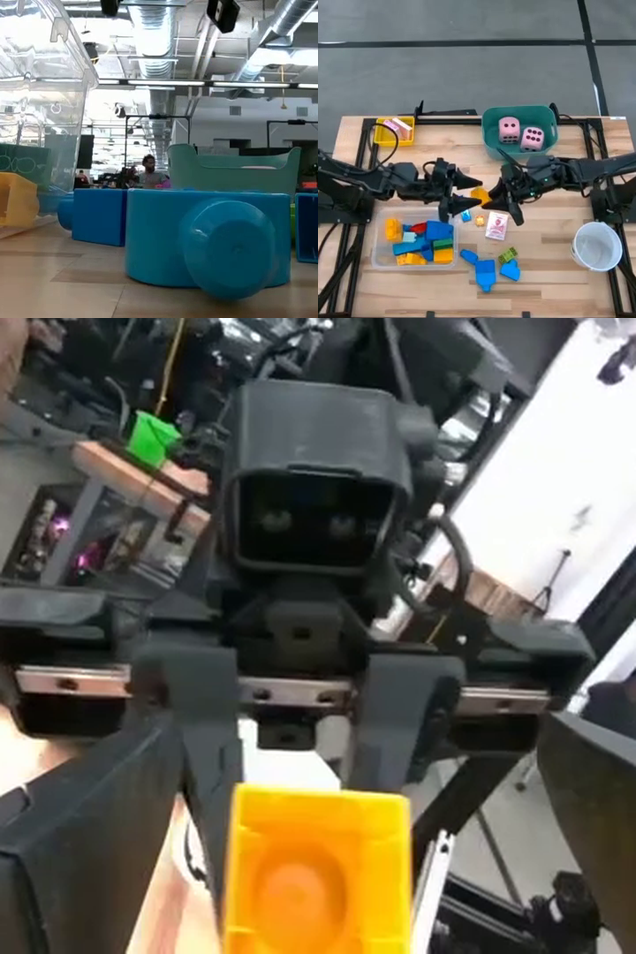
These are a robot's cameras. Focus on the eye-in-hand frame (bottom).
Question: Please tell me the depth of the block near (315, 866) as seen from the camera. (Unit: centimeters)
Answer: The block near (315, 866) sits about 10.2 centimeters away.

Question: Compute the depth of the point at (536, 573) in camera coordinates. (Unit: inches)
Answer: It's about 183.7 inches away.

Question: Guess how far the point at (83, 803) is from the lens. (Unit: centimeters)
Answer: Around 6.9 centimeters.

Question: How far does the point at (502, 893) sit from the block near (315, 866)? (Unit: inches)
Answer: ~117.0 inches

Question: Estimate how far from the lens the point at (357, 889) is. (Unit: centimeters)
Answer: Somewhere near 10.0 centimeters.

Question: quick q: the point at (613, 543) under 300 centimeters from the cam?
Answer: No.

